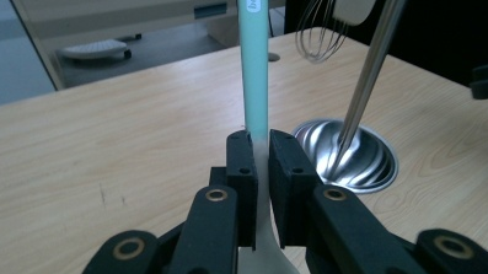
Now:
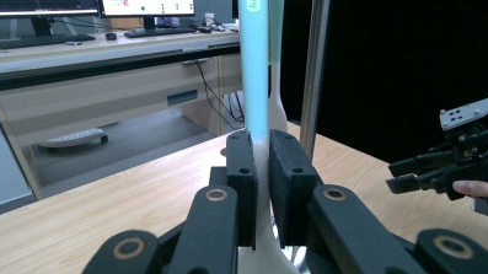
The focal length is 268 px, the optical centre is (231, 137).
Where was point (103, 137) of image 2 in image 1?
[127, 51]
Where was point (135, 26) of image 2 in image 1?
out of view
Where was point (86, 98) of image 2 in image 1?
[109, 3]
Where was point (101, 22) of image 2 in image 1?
out of view
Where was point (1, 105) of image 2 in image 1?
[22, 2]
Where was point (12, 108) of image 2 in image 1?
[33, 7]
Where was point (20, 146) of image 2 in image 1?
[46, 51]
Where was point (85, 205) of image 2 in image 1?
[116, 96]
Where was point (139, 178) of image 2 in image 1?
[171, 76]
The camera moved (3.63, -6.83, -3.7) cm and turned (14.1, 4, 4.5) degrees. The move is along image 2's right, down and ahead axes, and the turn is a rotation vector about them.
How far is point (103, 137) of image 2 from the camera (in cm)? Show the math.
Same point in image 1: (127, 51)
Lens distortion: small
With the camera's turn undone = (127, 51) rotated by (-14.1, -4, -4.5) degrees = (106, 127)
Disparity in y = 127 - 137 = -10 px
Pixels from centre = 127 - 137 = -10 px
Depth = (focal length * move down - pixels from centre * move ahead) / disparity = (268 * (-6.83) - (-10) * (-3.7)) / (-10) = (-1830.44 - 37) / (-10) = -1867.44 / (-10) = 186.7 cm
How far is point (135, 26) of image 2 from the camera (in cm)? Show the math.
Same point in image 1: out of view, so can't triangulate
Estimated depth ≈ 190.1 cm
